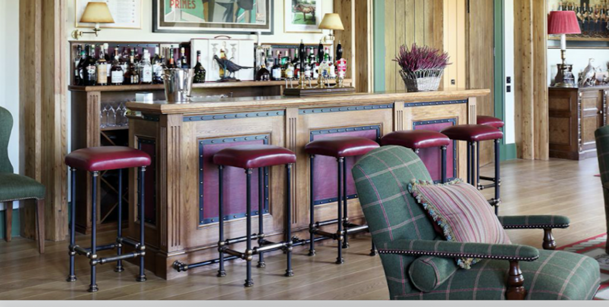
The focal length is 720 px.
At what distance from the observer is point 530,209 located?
6285 millimetres

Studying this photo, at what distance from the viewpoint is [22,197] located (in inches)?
191

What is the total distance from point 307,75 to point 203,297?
9.90 ft

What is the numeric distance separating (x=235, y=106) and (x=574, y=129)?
6.32 metres

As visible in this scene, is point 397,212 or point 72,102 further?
point 72,102

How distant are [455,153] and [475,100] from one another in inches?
19.6

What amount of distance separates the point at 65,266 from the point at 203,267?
0.89 m

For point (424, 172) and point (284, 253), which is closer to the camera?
point (424, 172)

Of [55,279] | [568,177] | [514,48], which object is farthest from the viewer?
[514,48]

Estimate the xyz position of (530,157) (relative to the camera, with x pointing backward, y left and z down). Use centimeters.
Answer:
(-960, -299, 6)

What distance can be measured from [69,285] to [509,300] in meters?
2.64

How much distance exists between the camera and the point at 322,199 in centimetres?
512

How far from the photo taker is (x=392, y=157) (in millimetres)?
3098

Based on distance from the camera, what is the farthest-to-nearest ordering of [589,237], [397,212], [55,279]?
1. [589,237]
2. [55,279]
3. [397,212]

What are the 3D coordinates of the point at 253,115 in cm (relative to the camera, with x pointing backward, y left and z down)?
(-465, 33, -25)

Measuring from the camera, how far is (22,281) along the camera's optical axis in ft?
14.0

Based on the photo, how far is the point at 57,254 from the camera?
16.1 ft

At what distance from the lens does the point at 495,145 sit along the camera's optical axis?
5504 millimetres

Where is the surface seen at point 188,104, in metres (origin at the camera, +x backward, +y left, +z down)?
(-4.24, 0.68, -0.29)

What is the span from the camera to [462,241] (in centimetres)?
290

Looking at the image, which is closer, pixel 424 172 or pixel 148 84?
pixel 424 172

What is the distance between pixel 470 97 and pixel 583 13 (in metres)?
5.32

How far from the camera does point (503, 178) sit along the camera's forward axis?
7965mm
